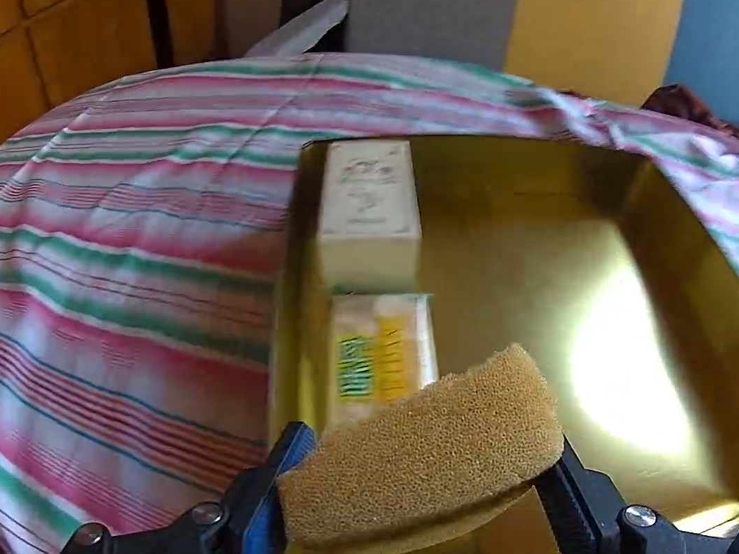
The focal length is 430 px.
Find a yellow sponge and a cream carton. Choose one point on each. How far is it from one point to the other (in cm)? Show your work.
Yellow sponge: pixel (424, 463), depth ≈ 9.2 cm
Cream carton: pixel (369, 204), depth ≈ 22.5 cm
Difference in the image plane ≈ 9.7 cm
Depth difference = 22.5 − 9.2 = 13.3 cm
Total distance = √(difference in the image plane² + depth difference²) = √(9.7² + 13.3²) = 16.5 cm
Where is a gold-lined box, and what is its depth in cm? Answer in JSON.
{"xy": [563, 274], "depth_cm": 27.5}
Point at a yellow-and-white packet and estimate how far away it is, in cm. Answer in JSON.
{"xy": [386, 357], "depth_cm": 20.0}
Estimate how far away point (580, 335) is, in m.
0.248
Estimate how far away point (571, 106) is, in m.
0.425
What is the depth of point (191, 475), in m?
0.177
